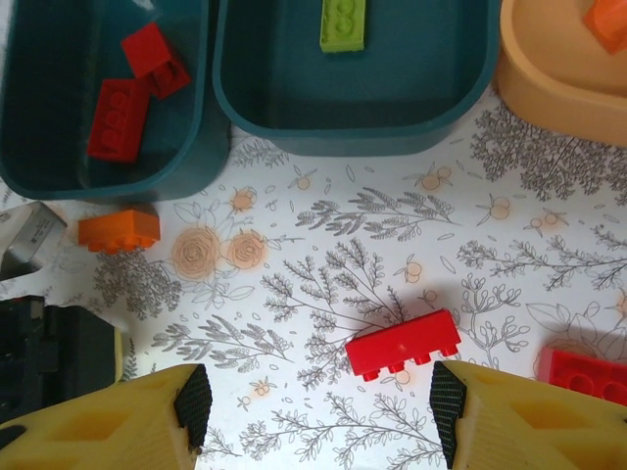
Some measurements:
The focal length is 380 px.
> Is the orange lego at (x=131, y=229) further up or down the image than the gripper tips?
up
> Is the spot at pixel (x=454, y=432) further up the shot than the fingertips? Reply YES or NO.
NO
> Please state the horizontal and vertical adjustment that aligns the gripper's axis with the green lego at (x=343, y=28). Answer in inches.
0.8 in right / 3.6 in up
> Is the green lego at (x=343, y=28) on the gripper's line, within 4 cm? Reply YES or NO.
NO
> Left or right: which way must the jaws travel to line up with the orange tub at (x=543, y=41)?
right
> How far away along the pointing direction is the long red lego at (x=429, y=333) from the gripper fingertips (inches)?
4.0 in
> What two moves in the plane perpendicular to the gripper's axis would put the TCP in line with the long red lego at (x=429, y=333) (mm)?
64 mm right / 70 mm down
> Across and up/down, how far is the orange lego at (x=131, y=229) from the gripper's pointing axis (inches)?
5.2 in left / 1.6 in down
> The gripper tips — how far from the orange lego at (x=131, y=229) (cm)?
22.5 cm
